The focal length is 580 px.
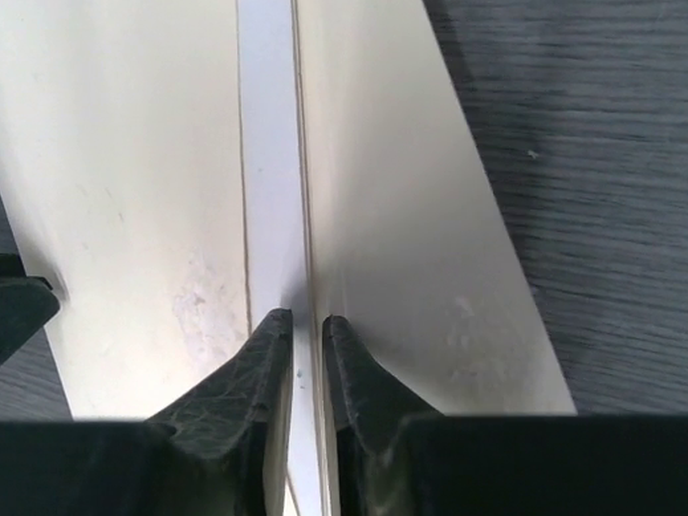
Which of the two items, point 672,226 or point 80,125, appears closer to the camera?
point 672,226

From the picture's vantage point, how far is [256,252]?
5.73 inches

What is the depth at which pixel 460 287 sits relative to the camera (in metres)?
0.130

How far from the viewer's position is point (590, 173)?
11.4 centimetres

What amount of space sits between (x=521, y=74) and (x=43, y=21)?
0.120 meters

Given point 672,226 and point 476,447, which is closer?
point 476,447

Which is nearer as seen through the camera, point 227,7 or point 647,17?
point 647,17

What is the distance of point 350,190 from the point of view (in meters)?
0.130

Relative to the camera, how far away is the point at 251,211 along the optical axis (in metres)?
0.142

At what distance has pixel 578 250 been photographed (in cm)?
12.0

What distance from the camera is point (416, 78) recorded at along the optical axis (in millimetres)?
117

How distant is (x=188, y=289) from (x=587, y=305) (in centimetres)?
10.2

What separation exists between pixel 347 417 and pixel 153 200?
0.097 m

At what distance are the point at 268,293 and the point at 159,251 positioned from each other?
36 mm

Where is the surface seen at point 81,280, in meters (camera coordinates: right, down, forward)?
(-0.083, 0.007, 0.177)

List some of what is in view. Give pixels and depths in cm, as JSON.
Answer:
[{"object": "white strip", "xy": [272, 134], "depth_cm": 13.2}]

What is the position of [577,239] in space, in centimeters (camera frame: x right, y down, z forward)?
(4.8, -0.4, 12.0)

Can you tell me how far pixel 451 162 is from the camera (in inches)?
4.76
